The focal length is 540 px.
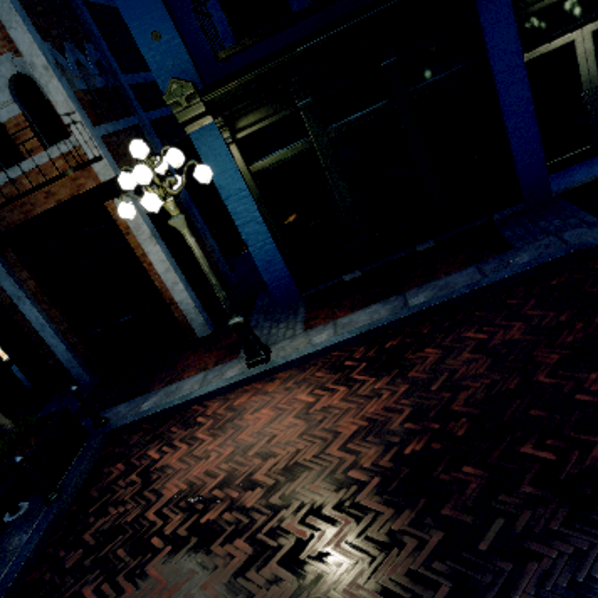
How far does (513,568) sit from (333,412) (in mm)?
3406

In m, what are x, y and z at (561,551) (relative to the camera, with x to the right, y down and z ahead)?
(2.01, 1.94, 3.73)

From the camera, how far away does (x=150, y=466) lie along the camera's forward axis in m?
7.82

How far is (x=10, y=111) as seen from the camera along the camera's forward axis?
1031 centimetres

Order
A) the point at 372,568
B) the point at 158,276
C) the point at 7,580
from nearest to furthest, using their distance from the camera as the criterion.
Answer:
the point at 372,568 < the point at 7,580 < the point at 158,276

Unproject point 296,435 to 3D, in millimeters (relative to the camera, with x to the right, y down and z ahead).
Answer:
(-26, 1805, 6805)

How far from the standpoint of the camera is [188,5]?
30.9ft

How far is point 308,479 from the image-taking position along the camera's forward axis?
5.89 m

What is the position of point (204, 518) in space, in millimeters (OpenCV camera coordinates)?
(-1113, 2600, 6108)

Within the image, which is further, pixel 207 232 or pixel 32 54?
pixel 207 232

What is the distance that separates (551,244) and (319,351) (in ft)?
12.9

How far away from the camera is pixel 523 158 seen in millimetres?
9574

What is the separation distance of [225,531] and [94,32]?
35.9ft

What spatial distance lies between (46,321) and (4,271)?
3.96 feet

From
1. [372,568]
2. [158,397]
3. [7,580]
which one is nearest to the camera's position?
[372,568]

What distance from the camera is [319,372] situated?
8.09 m

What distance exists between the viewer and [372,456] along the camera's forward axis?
5763mm

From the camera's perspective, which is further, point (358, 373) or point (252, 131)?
point (252, 131)

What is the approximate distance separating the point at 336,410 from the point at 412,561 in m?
2.81

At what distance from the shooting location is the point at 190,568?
17.8ft

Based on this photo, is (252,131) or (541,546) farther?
(252,131)

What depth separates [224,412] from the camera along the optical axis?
8303mm

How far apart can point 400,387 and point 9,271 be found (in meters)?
8.53
